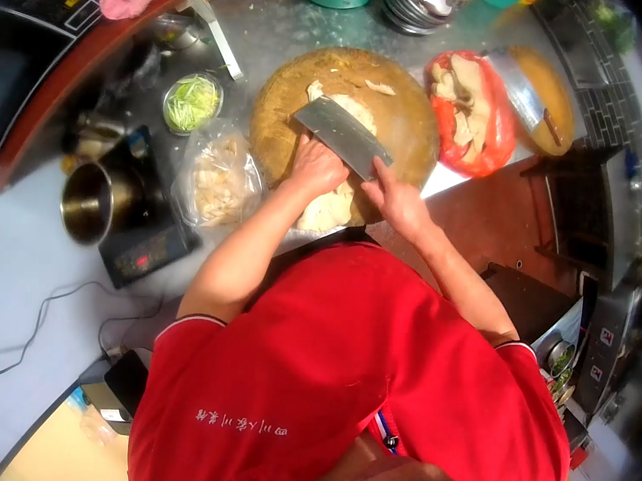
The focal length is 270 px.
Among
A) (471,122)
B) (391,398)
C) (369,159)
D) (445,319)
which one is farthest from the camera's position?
(471,122)

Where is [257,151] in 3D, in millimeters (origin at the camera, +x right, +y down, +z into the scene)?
(-124, -178, 492)

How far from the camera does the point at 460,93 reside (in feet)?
1.756

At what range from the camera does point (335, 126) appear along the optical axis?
0.461 meters

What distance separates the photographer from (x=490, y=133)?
53.3 centimetres

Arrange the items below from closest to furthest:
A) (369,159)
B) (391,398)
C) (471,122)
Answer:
(391,398)
(369,159)
(471,122)

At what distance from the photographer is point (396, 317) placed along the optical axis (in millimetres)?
258

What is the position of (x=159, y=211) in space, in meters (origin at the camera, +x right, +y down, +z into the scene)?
(-0.382, -0.075, 0.543)

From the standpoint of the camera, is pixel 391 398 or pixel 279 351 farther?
pixel 279 351

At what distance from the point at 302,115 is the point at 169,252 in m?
0.439

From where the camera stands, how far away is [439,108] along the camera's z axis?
544 millimetres

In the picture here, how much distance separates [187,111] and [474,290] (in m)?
0.702

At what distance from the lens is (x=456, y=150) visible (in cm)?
57.0

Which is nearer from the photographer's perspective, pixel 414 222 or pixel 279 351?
pixel 279 351

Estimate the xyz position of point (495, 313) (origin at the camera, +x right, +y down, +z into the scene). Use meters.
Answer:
(0.283, 0.113, 0.346)

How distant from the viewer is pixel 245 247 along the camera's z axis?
14.77 inches

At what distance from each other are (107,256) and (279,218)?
550mm

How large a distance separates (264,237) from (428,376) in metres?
0.300

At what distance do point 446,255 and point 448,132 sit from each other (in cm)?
35.4

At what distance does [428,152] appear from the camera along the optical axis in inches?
19.76

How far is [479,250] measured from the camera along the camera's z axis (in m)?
1.551

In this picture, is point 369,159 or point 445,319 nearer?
point 445,319

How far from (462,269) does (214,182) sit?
20.85 inches
